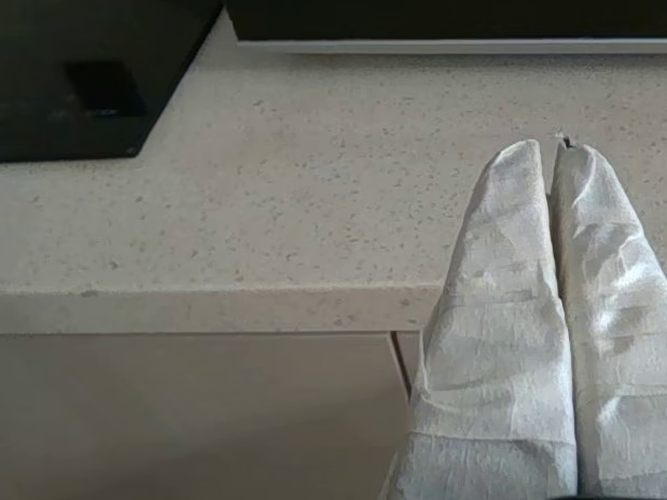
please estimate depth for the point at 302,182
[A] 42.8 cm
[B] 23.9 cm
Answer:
[A] 42.8 cm
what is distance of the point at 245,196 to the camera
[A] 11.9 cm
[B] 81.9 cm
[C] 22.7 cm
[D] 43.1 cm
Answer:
[D] 43.1 cm
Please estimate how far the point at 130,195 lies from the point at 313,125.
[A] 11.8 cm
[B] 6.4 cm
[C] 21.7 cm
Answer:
[A] 11.8 cm
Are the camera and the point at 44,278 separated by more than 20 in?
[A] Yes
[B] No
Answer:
[B] No
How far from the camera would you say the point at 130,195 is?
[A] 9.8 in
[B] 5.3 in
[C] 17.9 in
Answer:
[C] 17.9 in
